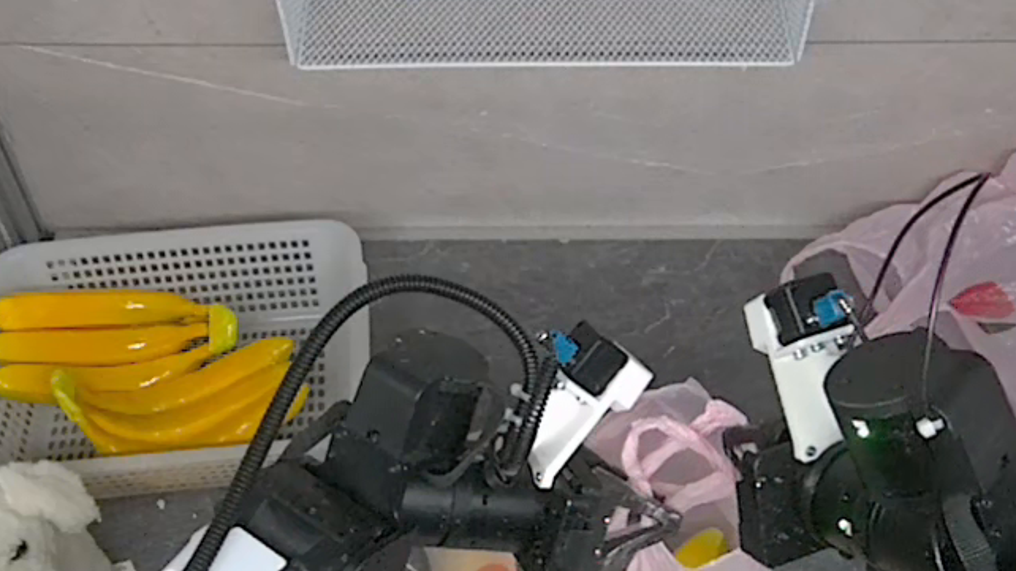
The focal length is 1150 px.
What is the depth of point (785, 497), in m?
0.605
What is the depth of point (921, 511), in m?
0.513
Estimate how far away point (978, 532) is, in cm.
48.8
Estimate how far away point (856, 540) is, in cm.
56.4
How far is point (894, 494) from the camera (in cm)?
51.0
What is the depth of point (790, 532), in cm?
61.0
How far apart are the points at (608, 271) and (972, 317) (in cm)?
35.9
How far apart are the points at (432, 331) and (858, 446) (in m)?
0.237
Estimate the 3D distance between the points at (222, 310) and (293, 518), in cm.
50.9
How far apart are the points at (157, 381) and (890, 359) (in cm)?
74.1
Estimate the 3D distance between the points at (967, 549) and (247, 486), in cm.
33.0
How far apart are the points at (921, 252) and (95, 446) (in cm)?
79.1
